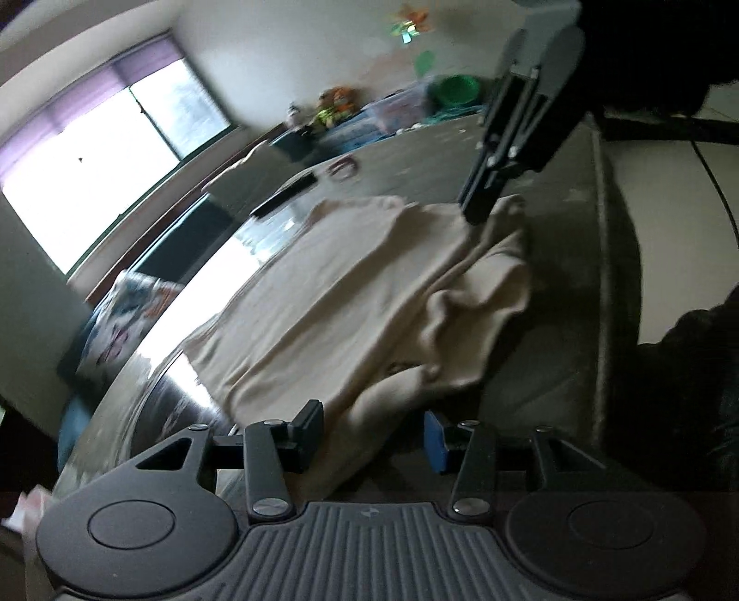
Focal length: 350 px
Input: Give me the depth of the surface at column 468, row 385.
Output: 16.4 cm
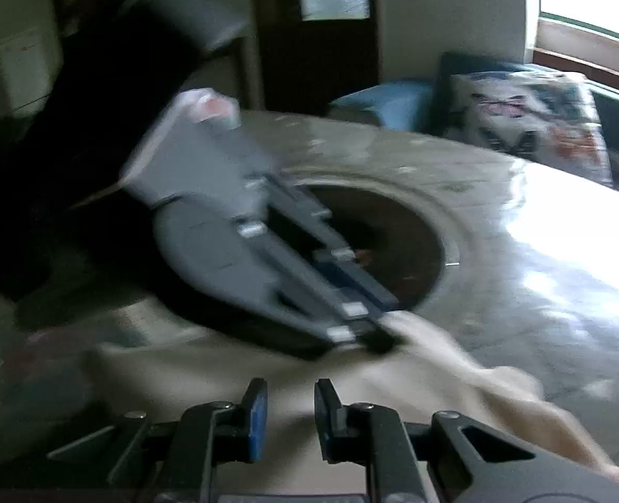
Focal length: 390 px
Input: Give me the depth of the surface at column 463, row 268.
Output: 29.5 cm
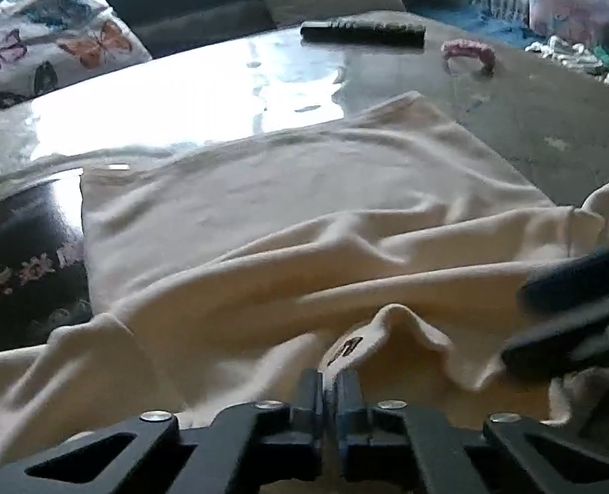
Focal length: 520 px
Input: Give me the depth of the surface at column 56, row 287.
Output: 28.5 cm
